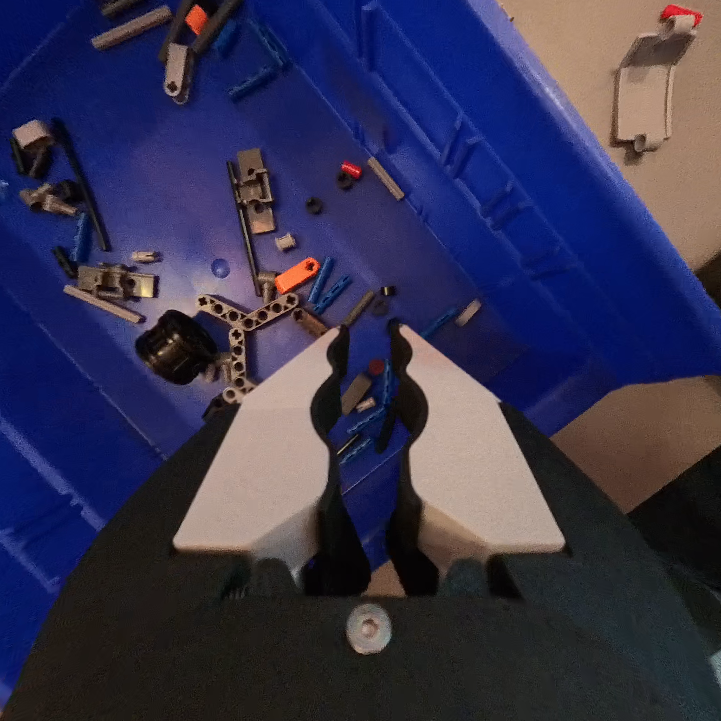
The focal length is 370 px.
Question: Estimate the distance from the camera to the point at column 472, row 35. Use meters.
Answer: Judging by eye, the point at column 472, row 35 is 0.086 meters from the camera.

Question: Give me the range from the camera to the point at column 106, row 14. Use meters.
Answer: The point at column 106, row 14 sits 0.178 meters from the camera.

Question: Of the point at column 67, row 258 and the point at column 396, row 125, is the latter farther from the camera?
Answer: No.

